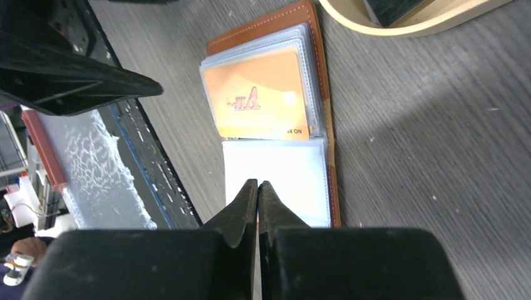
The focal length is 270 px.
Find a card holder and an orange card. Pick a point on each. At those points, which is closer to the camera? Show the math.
Card holder: pixel (297, 14), depth: about 15.7 cm
Orange card: pixel (253, 85), depth: about 18.0 cm
Comparison: 15.7 < 18.0
Answer: card holder
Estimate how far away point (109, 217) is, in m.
0.505
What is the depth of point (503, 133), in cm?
11.9
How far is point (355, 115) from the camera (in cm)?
16.0
